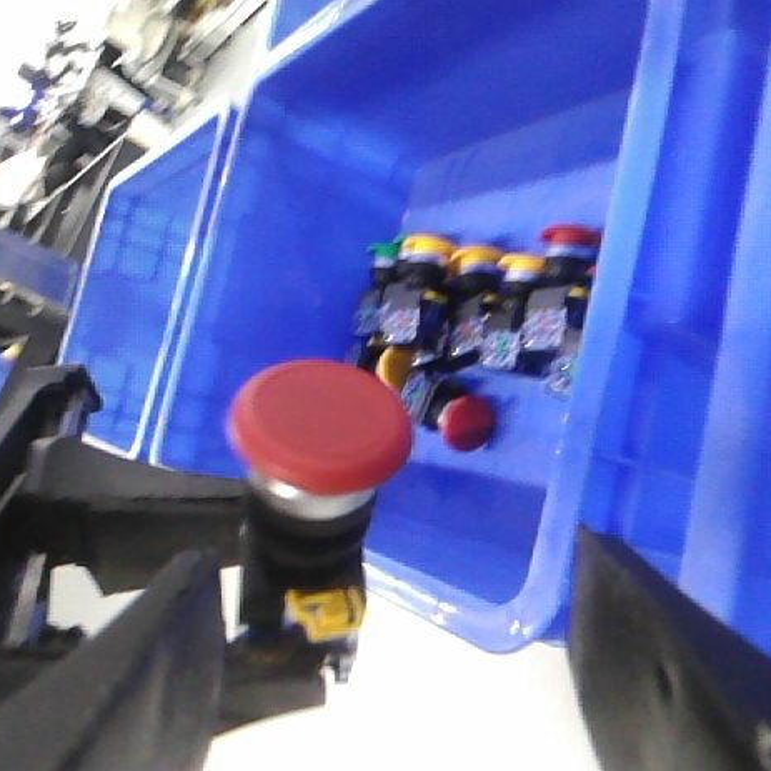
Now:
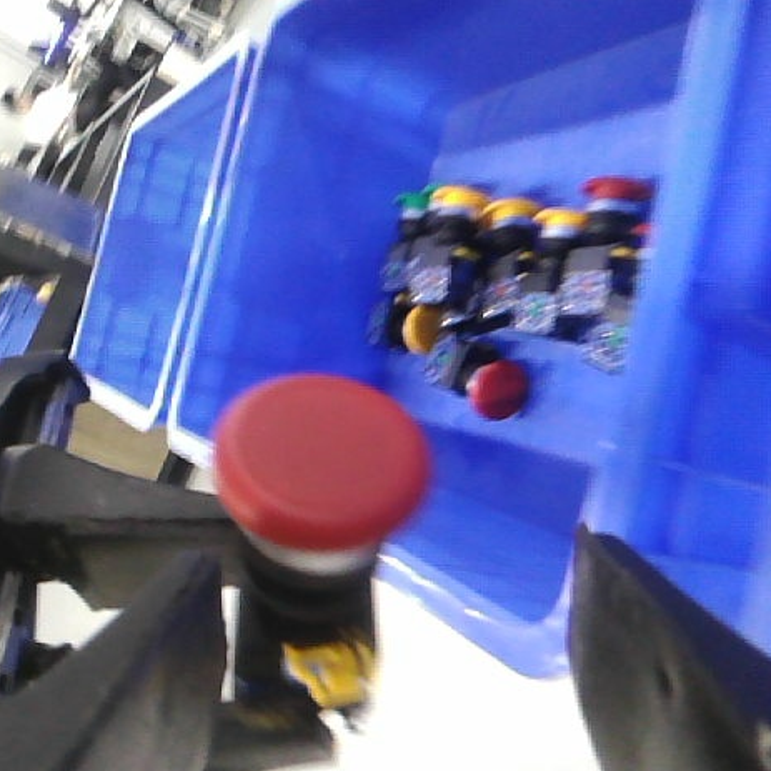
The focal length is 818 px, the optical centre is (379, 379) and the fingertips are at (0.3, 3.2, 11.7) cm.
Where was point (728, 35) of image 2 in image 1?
[663, 89]
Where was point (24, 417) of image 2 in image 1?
[43, 423]
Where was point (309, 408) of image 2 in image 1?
[316, 383]
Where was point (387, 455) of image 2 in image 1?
[376, 419]
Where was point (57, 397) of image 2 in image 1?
[73, 406]
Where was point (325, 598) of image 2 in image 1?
[323, 545]
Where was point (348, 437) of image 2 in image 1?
[350, 405]
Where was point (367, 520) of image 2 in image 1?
[366, 467]
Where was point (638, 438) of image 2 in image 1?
[589, 435]
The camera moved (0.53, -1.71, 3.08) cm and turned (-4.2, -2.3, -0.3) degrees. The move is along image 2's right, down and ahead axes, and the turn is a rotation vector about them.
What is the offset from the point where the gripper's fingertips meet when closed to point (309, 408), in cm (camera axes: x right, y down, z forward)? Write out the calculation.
In image 1: (316, 383)
Lens distortion: small
Without the rotation = (316, 383) rotated by (4.2, 2.3, 0.3) degrees = (349, 323)
Disparity in y = 323 - 408 = -85 px
Pixels from centre = 323 - 379 = -56 px
Depth = (focal length * move down - pixels from centre * move ahead) / disparity = (818 * (-1.71) - (-56) * 3.08) / (-85) = (-1398.78 - (-172.48)) / (-85) = -1226.3 / (-85) = 14.4 cm
Right of the camera = (x - centre x) * depth / focal length = (309 - 379) * 14.4 / 818 = -1.2 cm
Down from the camera = (y - centre y) * depth / focal length = (408 - 379) * 14.4 / 818 = 0.5 cm
Offset = (right, down, depth) - fingertips = (-1.2, 0.5, 14.4) - (0.3, 3.2, 11.7) = (-1.5, -2.7, 2.7) cm
Would closing now pinch that exact spot? no
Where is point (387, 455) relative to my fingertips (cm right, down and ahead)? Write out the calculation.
In image 1: (376, 419)
Lens distortion: small
Without the rotation = (376, 419) rotated by (4.2, 2.3, 0.3) degrees = (409, 359)
Disparity in y = 359 - 455 = -96 px
Pixels from centre = 359 - 379 = -20 px
Depth = (focal length * move down - pixels from centre * move ahead) / disparity = (818 * (-1.71) - (-20) * 3.08) / (-96) = (-1398.78 - (-61.6)) / (-96) = -1337.18 / (-96) = 13.9 cm
Right of the camera = (x - centre x) * depth / focal length = (387 - 379) * 13.9 / 818 = 0.1 cm
Down from the camera = (y - centre y) * depth / focal length = (455 - 379) * 13.9 / 818 = 1.3 cm
Offset = (right, down, depth) - fingertips = (0.1, 1.3, 13.9) - (0.3, 3.2, 11.7) = (-0.2, -1.9, 2.2) cm
Would closing now pinch that exact spot? no
